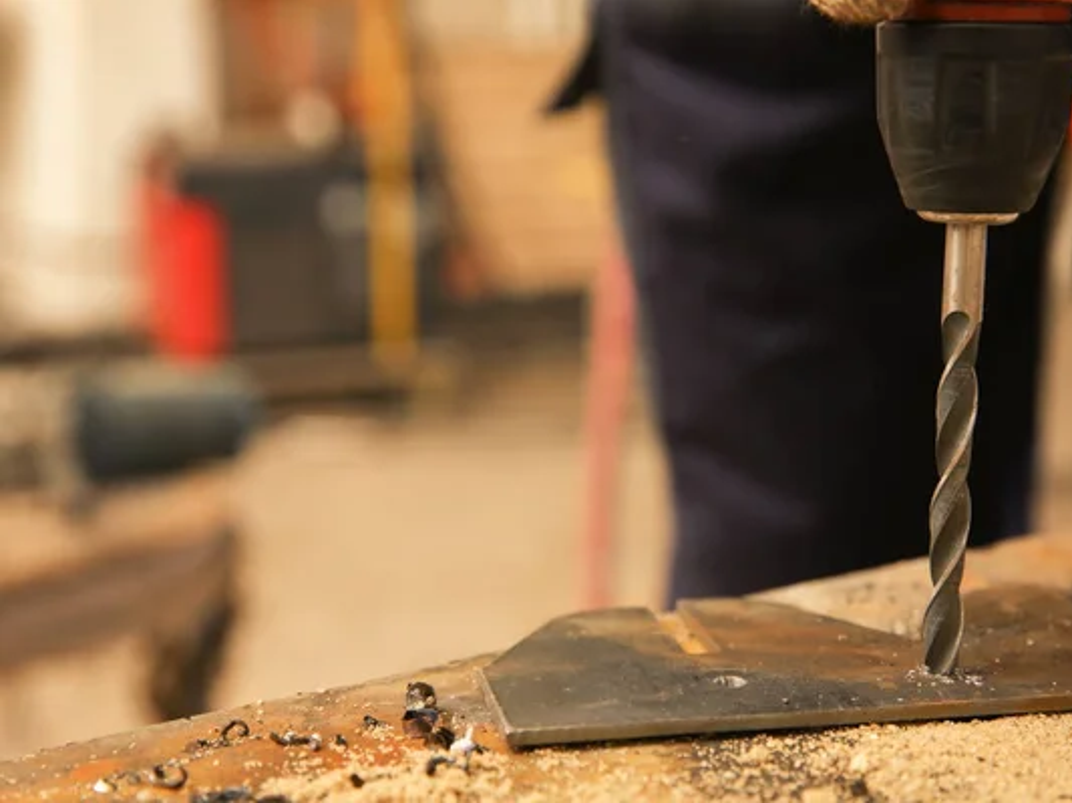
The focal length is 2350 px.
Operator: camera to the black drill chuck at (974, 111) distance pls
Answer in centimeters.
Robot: 50.7 cm
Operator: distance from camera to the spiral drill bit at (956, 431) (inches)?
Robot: 20.8 in
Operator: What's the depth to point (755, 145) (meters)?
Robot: 0.680 m
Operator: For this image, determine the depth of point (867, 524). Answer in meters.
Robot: 0.698 m
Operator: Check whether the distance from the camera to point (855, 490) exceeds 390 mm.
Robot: yes
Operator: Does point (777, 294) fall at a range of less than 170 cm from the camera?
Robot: yes
